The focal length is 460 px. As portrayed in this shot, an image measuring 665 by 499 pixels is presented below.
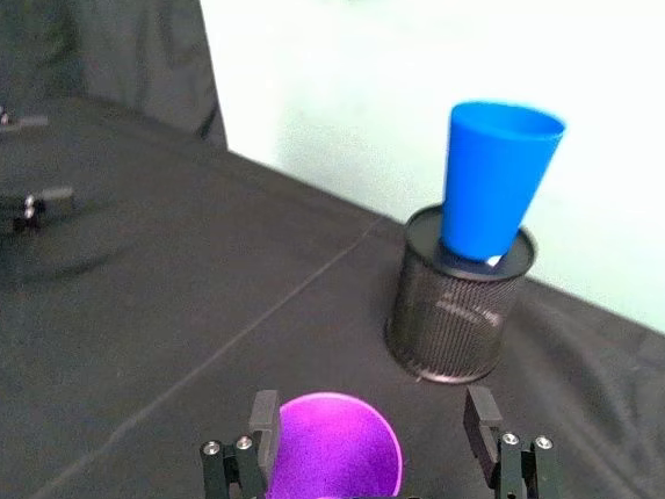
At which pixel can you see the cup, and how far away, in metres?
[332, 455], 0.230 metres

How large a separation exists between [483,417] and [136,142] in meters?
0.601

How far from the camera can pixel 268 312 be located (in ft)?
1.215

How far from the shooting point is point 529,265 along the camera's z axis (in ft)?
0.898

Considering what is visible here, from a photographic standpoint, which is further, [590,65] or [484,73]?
[484,73]

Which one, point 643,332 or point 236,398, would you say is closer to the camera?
point 236,398

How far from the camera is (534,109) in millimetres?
270

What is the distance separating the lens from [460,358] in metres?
0.306

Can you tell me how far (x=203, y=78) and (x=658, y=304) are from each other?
2.716 feet

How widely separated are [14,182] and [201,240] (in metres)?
0.249

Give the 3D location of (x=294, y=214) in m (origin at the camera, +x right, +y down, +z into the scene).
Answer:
(-0.041, -0.038, 0.494)

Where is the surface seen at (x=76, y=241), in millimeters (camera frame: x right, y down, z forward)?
(-241, -7, 431)

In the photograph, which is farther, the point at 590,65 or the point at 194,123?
the point at 194,123

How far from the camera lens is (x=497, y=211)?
0.255m

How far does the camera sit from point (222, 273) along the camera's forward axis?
40.7cm

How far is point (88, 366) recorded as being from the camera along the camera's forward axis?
1.040ft

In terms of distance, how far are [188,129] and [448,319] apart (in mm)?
739

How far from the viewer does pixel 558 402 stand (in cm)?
31.0
